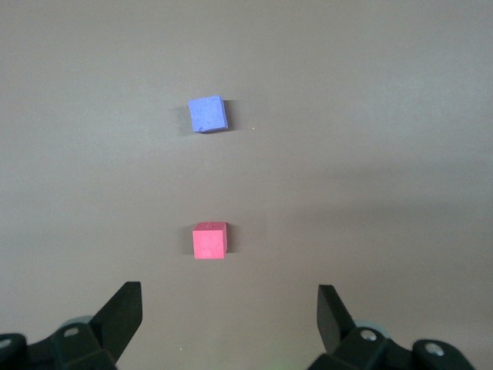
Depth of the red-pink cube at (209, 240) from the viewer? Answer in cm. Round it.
59 centimetres
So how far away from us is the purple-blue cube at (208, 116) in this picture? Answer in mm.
557 millimetres
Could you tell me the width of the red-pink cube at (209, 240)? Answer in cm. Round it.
7 centimetres
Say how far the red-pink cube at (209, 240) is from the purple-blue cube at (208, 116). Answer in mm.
241 millimetres
